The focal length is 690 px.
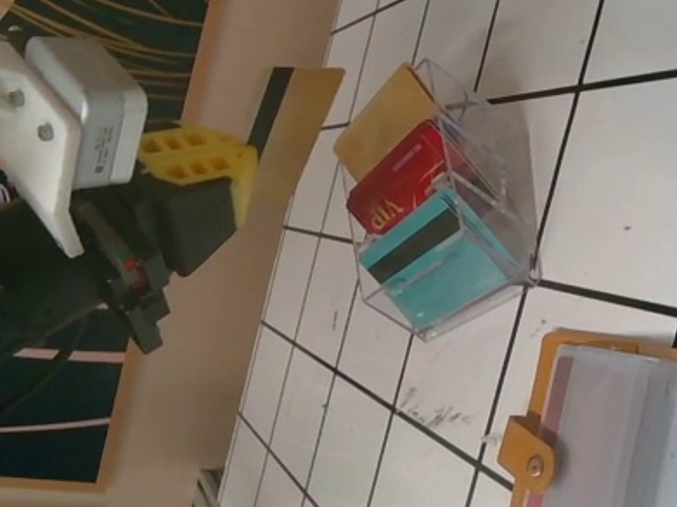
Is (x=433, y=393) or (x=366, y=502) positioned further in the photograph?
(x=366, y=502)

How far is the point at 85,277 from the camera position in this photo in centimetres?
29.9

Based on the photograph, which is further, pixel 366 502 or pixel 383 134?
pixel 366 502

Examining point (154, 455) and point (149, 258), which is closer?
point (149, 258)

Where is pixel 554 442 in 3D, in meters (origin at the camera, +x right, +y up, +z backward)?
(0.091, -0.080, -0.275)

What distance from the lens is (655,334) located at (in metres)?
0.26

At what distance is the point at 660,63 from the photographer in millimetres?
295

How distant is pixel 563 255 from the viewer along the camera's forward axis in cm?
32.2

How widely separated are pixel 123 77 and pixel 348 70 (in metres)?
0.41

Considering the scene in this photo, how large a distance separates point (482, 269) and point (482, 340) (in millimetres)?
41

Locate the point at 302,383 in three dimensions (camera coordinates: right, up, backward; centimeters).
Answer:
(-3.0, -11.1, -58.2)

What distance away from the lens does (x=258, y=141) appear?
1.140 ft

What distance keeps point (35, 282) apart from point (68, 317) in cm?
2.1

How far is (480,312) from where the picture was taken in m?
0.37

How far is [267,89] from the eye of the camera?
1.106 feet

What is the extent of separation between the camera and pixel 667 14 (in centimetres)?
29.8

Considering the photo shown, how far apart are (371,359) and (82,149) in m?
0.27
